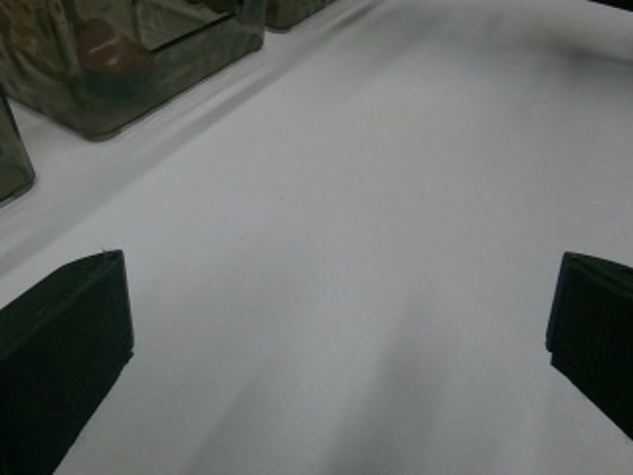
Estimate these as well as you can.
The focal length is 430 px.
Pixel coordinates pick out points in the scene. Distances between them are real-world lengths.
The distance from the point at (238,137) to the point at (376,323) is 124 mm.
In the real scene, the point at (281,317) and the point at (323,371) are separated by 25 mm, point to point.
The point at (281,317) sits 156 mm from the camera.
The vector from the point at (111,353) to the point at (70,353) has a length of 11 mm.
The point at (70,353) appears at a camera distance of 63 mm.
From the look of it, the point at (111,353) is 74 mm from the camera.
